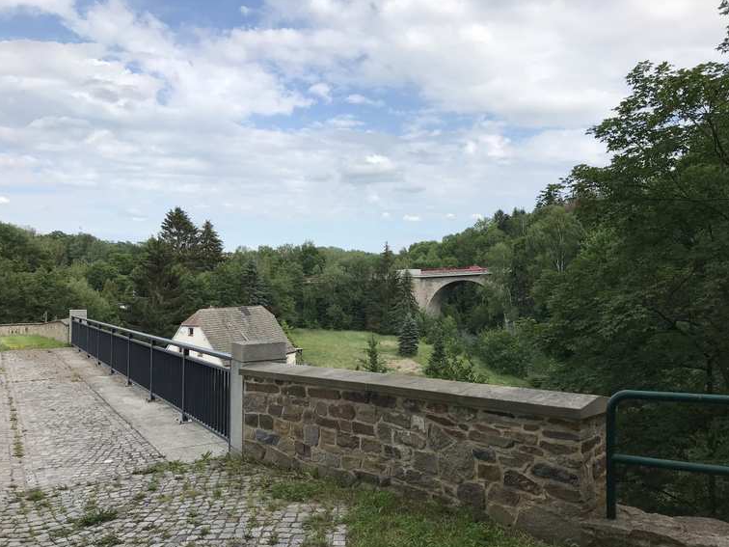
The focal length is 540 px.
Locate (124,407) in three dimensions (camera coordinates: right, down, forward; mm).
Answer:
(-3601, 2016, 8064)

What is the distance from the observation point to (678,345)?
9879 millimetres

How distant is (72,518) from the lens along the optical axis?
405cm

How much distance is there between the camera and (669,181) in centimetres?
980

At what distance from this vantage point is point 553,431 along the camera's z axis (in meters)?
3.27

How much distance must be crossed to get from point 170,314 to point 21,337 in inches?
1126

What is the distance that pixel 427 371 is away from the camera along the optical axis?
34.5 meters

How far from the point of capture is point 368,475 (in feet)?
14.1

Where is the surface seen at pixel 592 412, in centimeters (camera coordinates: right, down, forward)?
(136, 83, 321)

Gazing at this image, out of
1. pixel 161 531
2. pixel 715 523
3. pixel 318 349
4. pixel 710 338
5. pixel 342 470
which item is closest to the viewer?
pixel 715 523

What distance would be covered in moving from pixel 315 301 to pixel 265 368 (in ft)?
218

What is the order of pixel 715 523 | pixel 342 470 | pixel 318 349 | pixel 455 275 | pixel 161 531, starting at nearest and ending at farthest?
pixel 715 523, pixel 161 531, pixel 342 470, pixel 318 349, pixel 455 275

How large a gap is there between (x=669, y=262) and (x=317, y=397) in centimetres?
822

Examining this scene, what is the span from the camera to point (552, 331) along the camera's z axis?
41.2ft

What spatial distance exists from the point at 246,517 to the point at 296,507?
38 cm

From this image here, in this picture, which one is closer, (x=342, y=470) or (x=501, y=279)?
(x=342, y=470)

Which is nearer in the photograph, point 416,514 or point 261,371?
point 416,514

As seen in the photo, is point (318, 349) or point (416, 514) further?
point (318, 349)

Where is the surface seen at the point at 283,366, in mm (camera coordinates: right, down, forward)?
(-810, 921, 5337)

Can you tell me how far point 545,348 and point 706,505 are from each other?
4.95 meters

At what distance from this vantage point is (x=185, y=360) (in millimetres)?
6985

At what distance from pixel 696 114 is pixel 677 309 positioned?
3456 mm

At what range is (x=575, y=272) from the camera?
12500 mm
